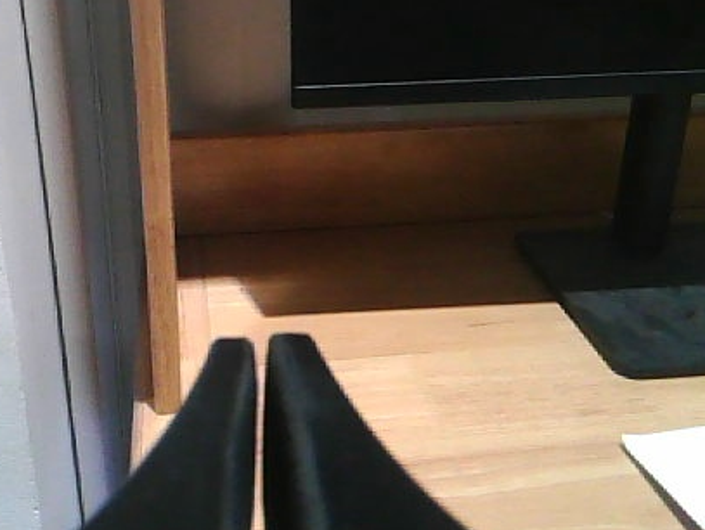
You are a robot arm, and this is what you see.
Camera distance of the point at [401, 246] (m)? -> 0.655 metres
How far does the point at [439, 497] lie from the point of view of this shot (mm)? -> 428 millimetres
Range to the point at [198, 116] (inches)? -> 25.3 inches
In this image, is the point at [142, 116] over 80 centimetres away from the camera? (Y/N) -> N
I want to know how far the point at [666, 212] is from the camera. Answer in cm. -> 63.6 centimetres
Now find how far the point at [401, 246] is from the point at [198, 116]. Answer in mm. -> 184 millimetres
